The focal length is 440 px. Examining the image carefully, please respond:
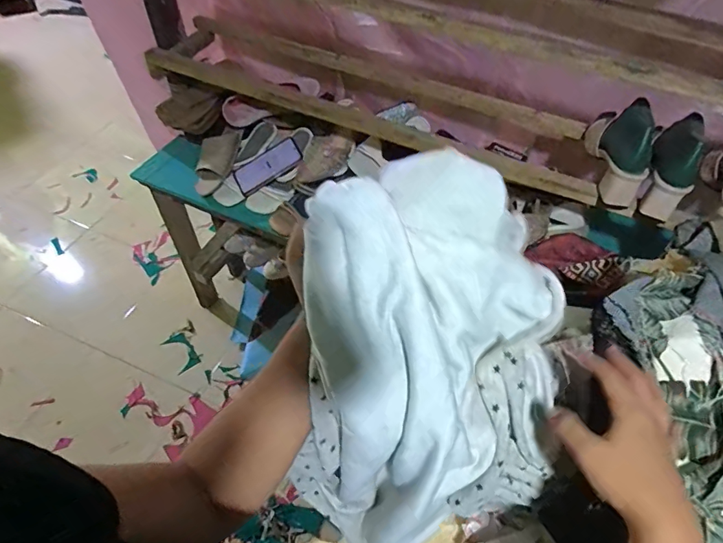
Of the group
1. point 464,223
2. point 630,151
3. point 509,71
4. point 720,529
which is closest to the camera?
point 464,223

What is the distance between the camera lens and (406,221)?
0.809 ft

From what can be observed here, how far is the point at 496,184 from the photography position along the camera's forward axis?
263mm

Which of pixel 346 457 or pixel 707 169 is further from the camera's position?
pixel 707 169

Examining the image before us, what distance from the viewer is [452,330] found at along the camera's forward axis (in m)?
0.270

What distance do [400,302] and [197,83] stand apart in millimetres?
1045

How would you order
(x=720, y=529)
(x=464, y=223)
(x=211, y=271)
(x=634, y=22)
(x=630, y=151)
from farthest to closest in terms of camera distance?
(x=211, y=271) > (x=634, y=22) > (x=630, y=151) > (x=720, y=529) > (x=464, y=223)

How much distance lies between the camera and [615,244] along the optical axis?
100.2 centimetres

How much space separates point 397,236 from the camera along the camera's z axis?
0.793ft

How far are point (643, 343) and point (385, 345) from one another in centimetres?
33.3

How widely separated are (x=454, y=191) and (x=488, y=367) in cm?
16.0

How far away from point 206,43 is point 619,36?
98.0 cm

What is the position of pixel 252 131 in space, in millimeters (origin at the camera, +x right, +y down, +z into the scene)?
(-258, -334, 1114)

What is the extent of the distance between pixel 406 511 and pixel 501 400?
0.430 ft

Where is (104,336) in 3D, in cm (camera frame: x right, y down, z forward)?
(-98.6, 25.7, 177.0)

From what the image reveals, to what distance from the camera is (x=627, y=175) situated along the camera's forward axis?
690 mm

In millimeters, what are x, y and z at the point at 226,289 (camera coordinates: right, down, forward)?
(-505, 72, 1712)

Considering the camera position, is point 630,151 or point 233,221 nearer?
point 630,151

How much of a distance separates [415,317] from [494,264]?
59mm

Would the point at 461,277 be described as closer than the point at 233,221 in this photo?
Yes

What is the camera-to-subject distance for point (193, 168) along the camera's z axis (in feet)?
3.841

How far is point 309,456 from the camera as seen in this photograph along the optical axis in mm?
455

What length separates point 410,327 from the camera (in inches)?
10.19
